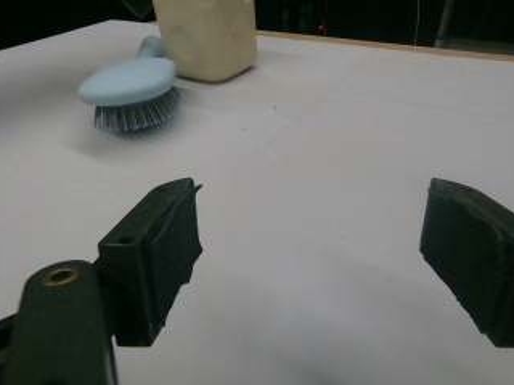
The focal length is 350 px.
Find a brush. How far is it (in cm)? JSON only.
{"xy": [130, 90], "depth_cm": 24.6}
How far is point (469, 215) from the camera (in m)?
0.081
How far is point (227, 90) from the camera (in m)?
0.347
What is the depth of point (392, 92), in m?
0.325
